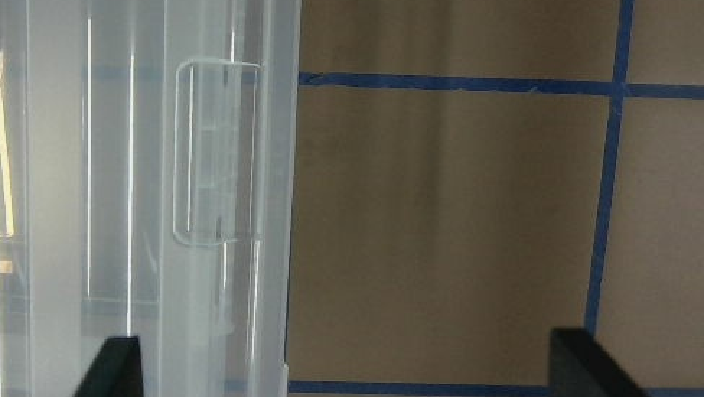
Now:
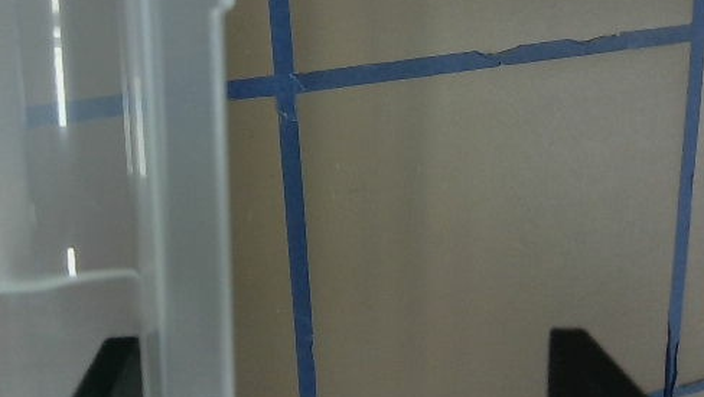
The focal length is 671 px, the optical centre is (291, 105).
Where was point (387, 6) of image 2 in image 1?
[696, 47]
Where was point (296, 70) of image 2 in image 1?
[627, 80]
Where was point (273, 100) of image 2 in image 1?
[608, 98]
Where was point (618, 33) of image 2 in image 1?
out of view
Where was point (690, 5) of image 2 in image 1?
out of view
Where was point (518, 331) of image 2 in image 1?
out of view
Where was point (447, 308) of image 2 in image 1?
out of view
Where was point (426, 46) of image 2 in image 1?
out of view
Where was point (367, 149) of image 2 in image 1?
[665, 144]
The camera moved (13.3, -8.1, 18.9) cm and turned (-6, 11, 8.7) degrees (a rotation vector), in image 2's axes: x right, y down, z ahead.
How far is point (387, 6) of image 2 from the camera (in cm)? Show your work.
Same point in image 1: (696, 47)
Lens distortion: small
Corrected for the turn = (696, 47) rotated by (6, -11, -8.7) degrees = (525, -64)
Shift in x = 525 - 387 = 138 px
Pixels from centre = 525 - 291 = 234 px
Depth = (focal length * move right - pixels from centre * move ahead) / shift = (671 * 13.3 - 234 * 18.9) / 138 = (8924.3 - 4422.6) / 138 = 4501.7 / 138 = 32.6 cm
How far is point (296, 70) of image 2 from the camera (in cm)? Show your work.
Same point in image 1: (627, 80)
Lens distortion: small
Corrected for the turn = (627, 80) rotated by (6, -11, -8.7) degrees = (470, -25)
Shift in x = 470 - 296 = 174 px
Pixels from centre = 470 - 291 = 179 px
Depth = (focal length * move right - pixels from centre * move ahead) / shift = (671 * 13.3 - 179 * 18.9) / 174 = (8924.3 - 3383.1) / 174 = 5541.2 / 174 = 31.8 cm
